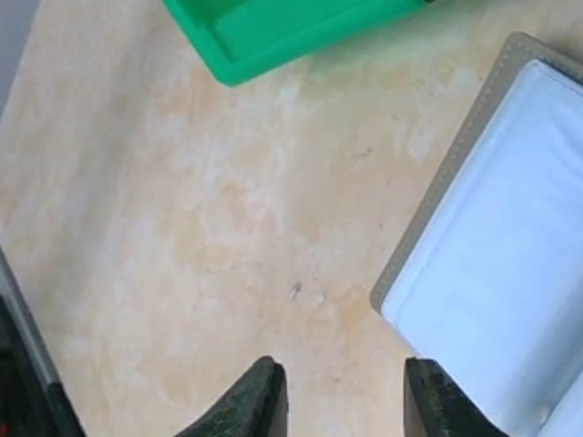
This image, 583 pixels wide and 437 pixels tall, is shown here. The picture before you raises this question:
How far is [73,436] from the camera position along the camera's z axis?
488 mm

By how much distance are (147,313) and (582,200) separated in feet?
0.943

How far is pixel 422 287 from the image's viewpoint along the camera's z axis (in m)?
0.252

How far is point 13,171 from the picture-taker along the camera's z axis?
0.700 metres

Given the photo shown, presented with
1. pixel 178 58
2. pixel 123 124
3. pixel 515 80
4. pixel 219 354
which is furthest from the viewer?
pixel 123 124

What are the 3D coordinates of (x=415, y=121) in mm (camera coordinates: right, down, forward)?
(47, -36, 299)

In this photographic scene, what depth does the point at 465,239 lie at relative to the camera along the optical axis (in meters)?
0.241

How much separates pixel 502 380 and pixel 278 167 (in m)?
0.174

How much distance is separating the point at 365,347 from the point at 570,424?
0.102 meters

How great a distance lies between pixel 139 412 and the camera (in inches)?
16.85

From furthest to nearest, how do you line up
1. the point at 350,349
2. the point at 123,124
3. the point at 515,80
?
the point at 123,124 > the point at 350,349 > the point at 515,80

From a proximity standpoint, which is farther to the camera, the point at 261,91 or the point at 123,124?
the point at 123,124

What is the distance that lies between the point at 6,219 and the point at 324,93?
426 mm

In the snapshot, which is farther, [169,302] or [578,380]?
[169,302]

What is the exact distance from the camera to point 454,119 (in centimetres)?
28.3

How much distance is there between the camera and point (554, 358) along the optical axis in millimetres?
212

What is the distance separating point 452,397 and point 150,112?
40.3 centimetres

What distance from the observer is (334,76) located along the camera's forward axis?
0.349m

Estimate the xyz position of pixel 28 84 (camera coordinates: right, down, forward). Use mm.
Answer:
(-223, -114, 716)

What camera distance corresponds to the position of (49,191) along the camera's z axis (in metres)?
0.619

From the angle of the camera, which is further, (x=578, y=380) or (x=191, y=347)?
(x=191, y=347)

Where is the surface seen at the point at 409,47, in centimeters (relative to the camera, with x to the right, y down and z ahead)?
(4.7, -6.6, 31.2)

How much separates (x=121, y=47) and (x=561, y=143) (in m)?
0.398
